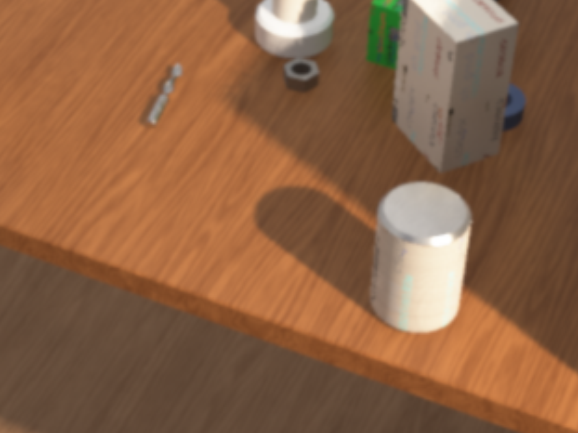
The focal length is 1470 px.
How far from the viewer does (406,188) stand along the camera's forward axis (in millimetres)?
1228

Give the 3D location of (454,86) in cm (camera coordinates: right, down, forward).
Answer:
(14.7, -11.7, 133.7)

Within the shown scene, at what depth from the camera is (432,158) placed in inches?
55.62

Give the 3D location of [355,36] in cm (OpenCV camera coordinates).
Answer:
(7.1, -19.0, 156.2)

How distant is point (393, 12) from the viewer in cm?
147.6

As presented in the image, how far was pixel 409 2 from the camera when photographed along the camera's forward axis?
4.443 ft

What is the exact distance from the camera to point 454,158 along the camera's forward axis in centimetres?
140.3

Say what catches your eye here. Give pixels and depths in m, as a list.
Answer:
- box [452,71]: 1.325 m
- nut [302,75]: 1.484 m
- can [419,257]: 1.196 m

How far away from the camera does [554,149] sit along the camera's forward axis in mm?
1438

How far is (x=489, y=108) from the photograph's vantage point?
1.381 meters

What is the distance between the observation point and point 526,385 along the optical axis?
122.5cm
